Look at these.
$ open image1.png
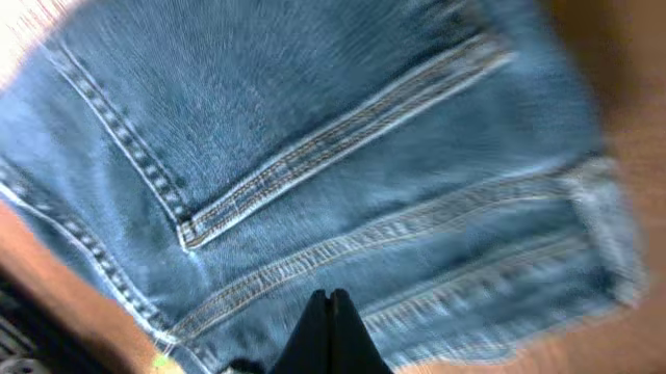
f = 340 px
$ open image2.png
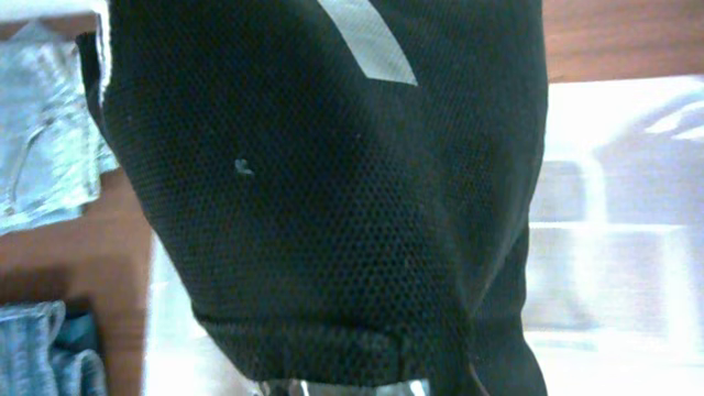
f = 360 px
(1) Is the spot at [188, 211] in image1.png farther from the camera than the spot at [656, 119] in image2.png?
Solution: Nope
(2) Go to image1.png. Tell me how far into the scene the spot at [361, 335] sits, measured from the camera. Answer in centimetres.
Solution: 6.8 centimeters
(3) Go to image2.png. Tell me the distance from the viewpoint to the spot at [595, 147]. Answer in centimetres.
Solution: 35.9 centimeters
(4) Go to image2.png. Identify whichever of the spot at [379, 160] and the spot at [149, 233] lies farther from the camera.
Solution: The spot at [149, 233]
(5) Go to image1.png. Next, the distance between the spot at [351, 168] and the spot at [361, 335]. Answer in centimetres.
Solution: 7.6 centimeters
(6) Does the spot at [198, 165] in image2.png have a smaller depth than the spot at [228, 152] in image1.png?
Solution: Yep
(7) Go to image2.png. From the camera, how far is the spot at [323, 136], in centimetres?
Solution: 7.1 centimeters
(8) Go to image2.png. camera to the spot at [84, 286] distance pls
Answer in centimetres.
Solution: 42.1 centimeters
